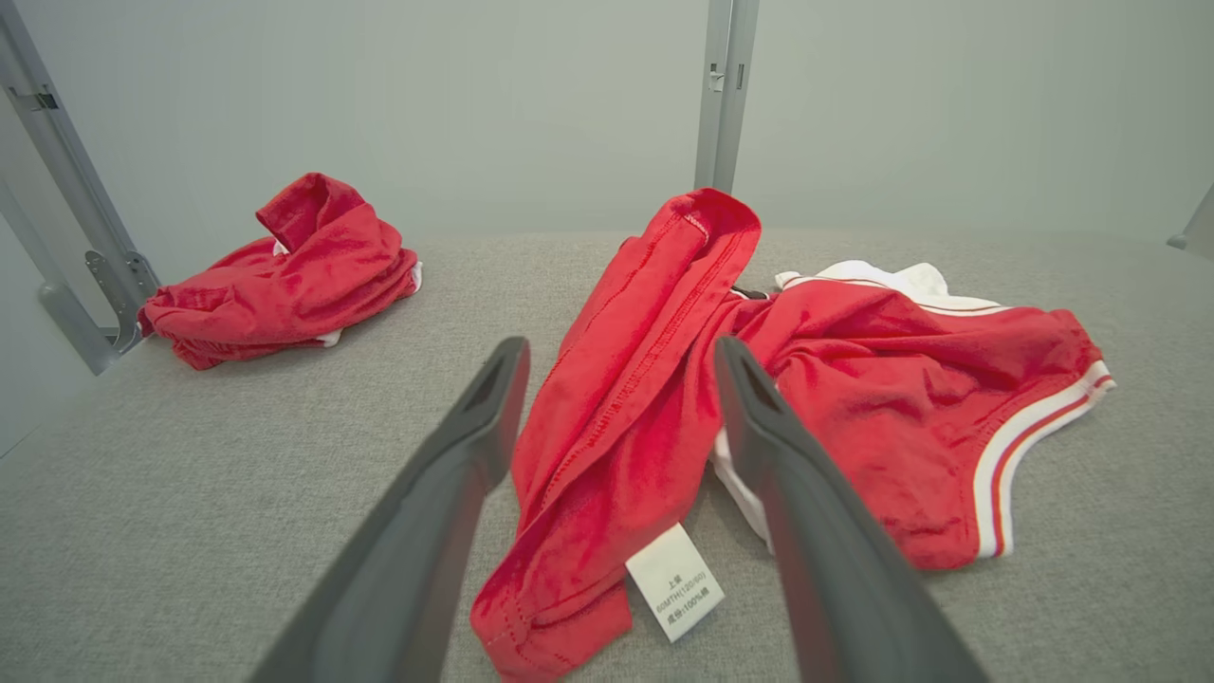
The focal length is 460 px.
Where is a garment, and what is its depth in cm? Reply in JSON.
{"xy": [322, 273], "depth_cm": 29.6}
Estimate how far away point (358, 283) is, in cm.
30.2
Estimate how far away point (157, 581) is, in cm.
18.0
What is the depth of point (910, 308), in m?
0.243
